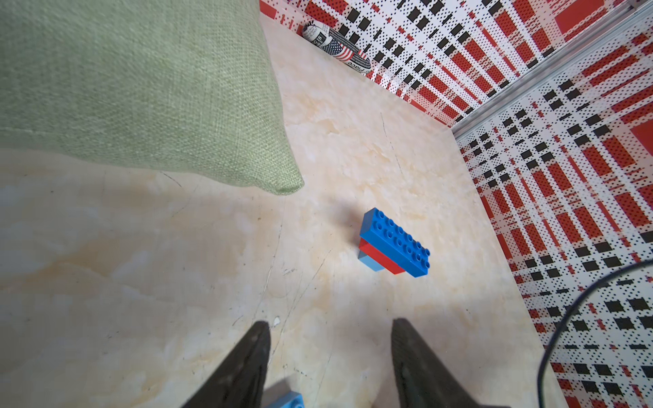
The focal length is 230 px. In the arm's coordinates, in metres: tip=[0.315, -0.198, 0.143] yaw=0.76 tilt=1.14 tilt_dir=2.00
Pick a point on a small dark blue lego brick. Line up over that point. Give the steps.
Small dark blue lego brick: pixel (382, 233)
Spot straight below the gripper: (237, 345)
Gap right in the image: about 0.122 m
Gap up in the image: about 0.102 m
Image right, in the arm's axes = (cos(yaw), sin(yaw)) = (cos(0.76), sin(0.76)) = (0.725, 0.689)
Image up, in the arm's axes = (-sin(yaw), cos(yaw)) = (-0.689, 0.725)
Move = gap right * image right + gap up * image up = 0.122 * (0.725, 0.689) + 0.102 * (-0.689, 0.725) = (0.018, 0.158) m
New position = tip + move = (0.315, -0.198) + (0.018, 0.158) = (0.333, -0.040) m
Length of the move = sqrt(0.018^2 + 0.158^2) = 0.159 m
Lined up already (within 0.02 m)? 0.159 >= 0.02, so no
